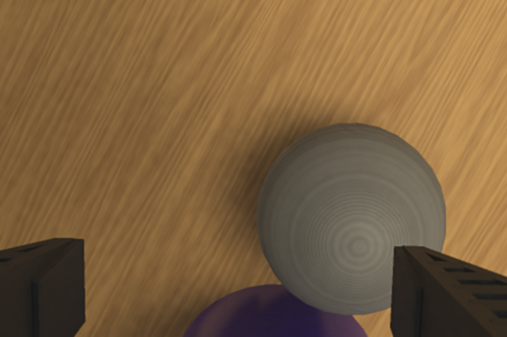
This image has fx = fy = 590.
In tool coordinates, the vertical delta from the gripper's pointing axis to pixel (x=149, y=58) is 4 centimetres up.
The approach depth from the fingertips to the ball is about 6 centimetres.
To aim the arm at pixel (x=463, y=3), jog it 8 centimetres right and 6 centimetres up.
